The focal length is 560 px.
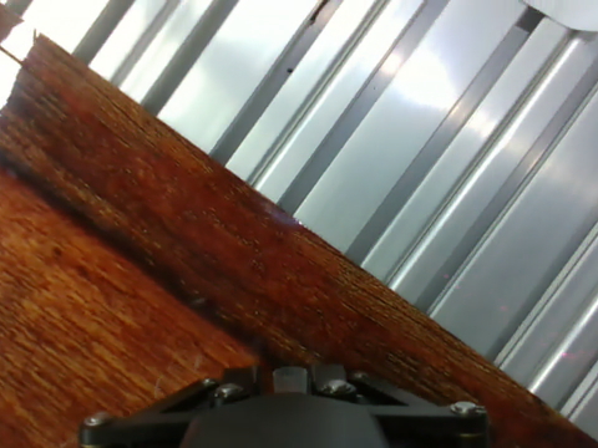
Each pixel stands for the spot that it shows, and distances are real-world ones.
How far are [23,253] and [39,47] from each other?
0.320 feet

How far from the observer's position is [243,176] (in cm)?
26.8

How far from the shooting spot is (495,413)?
0.868ft

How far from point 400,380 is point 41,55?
0.228m

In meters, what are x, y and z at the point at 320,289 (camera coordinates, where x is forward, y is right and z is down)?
(0.265, 0.010, 0.031)

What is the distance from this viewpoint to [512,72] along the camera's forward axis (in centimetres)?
26.5

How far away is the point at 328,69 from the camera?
26.7cm

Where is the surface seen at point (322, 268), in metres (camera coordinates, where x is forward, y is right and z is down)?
(0.265, 0.011, 0.021)

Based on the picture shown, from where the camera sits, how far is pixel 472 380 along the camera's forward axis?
0.868ft

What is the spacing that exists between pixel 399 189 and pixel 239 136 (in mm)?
80

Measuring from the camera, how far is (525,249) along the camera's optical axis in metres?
0.266

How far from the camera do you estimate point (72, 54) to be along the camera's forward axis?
26.7 cm

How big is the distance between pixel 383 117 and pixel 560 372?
0.477 ft

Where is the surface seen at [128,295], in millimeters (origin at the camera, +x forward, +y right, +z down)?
(266, -81, 34)

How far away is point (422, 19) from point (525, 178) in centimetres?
8.9

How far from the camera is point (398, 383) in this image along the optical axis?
26.6 cm

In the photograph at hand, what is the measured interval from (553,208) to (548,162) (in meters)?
0.022

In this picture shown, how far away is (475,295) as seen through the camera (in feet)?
0.875
